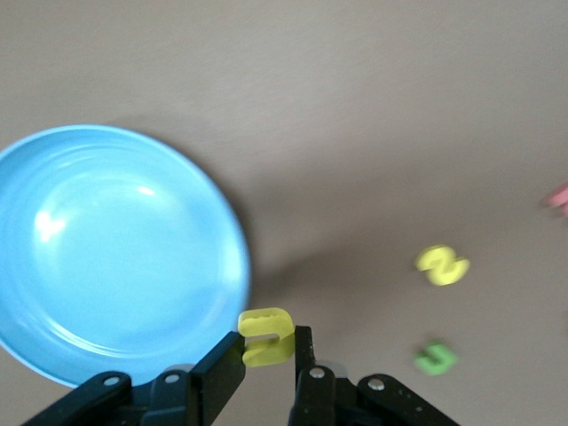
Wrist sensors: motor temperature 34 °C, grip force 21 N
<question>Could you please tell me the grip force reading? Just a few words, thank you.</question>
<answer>21 N</answer>
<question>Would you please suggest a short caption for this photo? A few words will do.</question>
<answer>Robot gripper among colourful small pieces</answer>
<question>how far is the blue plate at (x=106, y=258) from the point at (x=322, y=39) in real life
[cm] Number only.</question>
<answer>21.8</answer>
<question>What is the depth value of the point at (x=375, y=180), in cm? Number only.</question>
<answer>25.1</answer>
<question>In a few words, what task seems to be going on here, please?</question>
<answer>Moving small pieces, perhaps onto a plate</answer>
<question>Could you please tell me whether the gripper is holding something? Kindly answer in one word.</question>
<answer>Yes</answer>
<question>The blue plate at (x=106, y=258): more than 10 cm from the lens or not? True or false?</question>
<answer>True.</answer>
